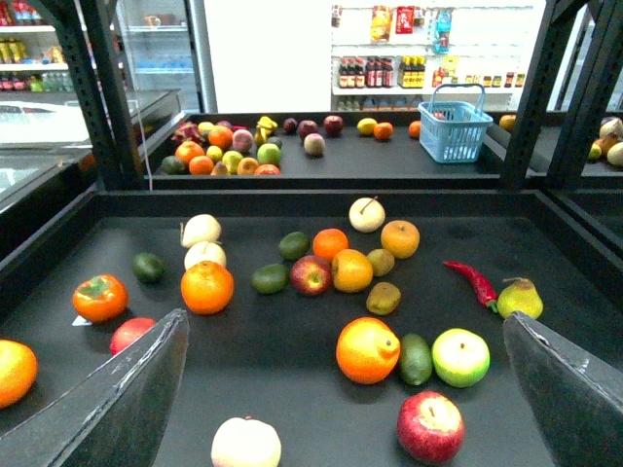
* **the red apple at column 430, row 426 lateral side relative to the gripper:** right
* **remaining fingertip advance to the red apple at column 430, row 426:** 21.4 cm
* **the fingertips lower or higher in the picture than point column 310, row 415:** higher
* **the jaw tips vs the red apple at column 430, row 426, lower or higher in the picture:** higher
